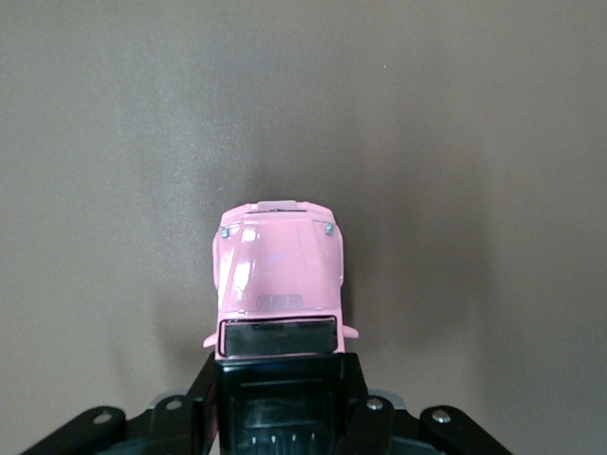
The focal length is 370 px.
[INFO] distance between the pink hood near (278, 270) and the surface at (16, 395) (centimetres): 13.4
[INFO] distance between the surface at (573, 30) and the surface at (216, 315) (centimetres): 20.4
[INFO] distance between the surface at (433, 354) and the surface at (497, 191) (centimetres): 8.1
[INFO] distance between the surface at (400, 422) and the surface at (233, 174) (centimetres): 11.2
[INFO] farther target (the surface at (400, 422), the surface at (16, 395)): surface at (16, 395)
